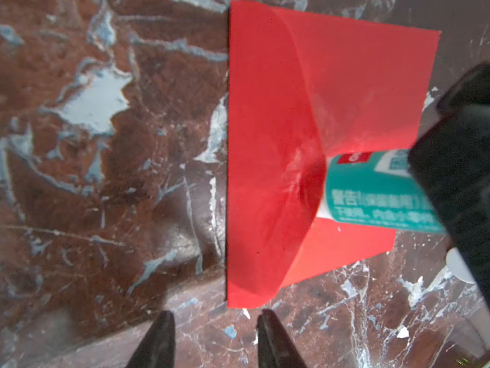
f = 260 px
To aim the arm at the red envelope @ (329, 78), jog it 4.6 cm to the right and 7.4 cm up.
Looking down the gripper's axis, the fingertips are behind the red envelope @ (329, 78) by 4.8 cm.
